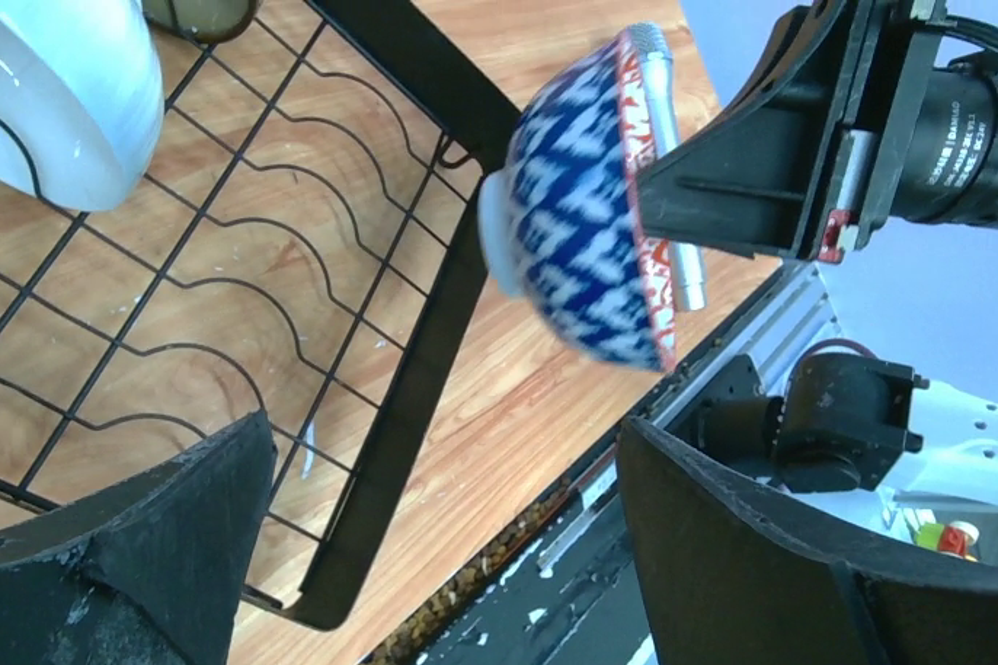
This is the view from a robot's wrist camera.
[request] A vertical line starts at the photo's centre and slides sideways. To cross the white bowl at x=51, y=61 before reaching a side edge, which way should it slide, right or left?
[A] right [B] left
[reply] [B] left
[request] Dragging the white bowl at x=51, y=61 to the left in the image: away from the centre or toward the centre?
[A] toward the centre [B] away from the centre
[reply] [B] away from the centre
